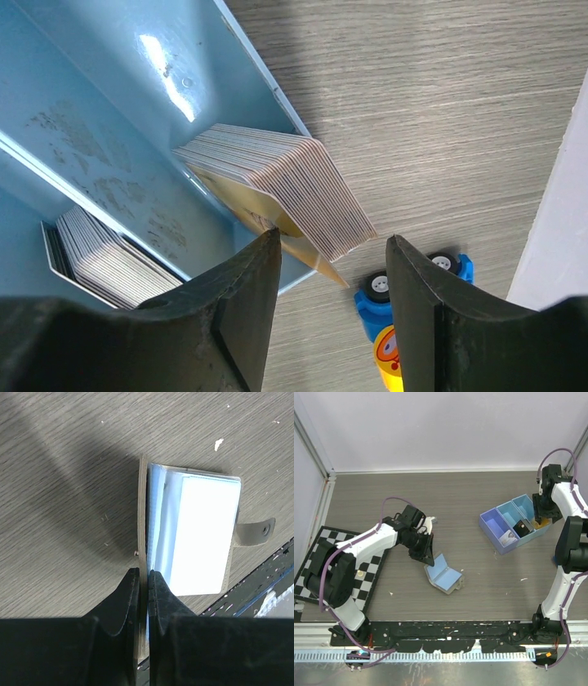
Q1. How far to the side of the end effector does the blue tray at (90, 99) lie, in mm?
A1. Best guess: 95 millimeters to the left.

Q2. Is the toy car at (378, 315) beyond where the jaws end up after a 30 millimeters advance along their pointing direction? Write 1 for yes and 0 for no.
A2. 0

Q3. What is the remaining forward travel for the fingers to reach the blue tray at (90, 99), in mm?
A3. 35 millimeters forward.

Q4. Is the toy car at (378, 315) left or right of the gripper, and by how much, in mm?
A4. Should be 32 millimeters to the right.

